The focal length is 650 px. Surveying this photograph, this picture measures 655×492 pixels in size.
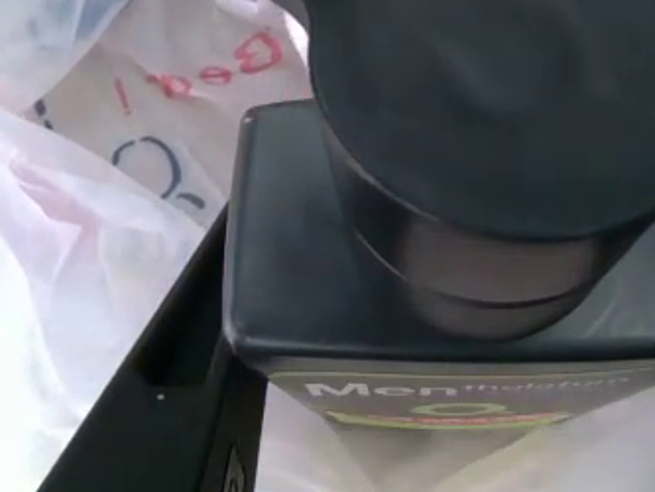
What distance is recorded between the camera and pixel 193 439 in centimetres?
7.6

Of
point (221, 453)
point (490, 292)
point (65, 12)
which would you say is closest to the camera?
point (490, 292)

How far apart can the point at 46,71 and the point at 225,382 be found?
15.8 cm

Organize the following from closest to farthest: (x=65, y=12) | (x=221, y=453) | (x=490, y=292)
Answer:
(x=490, y=292) < (x=221, y=453) < (x=65, y=12)

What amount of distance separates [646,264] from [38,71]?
188mm

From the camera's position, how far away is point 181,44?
21.6 centimetres

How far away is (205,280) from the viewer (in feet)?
0.320

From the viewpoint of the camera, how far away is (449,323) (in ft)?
0.215

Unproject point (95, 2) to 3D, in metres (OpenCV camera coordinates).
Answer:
(-0.072, -0.076, 0.205)

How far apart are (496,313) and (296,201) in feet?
0.084

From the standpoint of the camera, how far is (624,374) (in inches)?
3.05

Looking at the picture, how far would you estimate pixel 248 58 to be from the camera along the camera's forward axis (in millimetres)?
215

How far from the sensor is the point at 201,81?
0.213 m

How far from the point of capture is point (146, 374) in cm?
8.5

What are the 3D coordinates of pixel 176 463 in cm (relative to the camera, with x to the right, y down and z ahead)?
(-1.6, 2.4, 7.4)

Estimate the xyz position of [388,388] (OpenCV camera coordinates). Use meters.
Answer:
(0.008, 0.019, 0.086)

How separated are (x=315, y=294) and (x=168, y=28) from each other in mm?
174

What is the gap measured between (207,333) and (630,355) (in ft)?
0.179

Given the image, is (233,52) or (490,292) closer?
(490,292)

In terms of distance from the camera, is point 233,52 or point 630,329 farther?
point 233,52

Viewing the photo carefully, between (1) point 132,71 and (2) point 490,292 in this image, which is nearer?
(2) point 490,292

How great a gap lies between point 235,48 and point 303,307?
0.166 m

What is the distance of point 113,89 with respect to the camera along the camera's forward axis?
0.213m
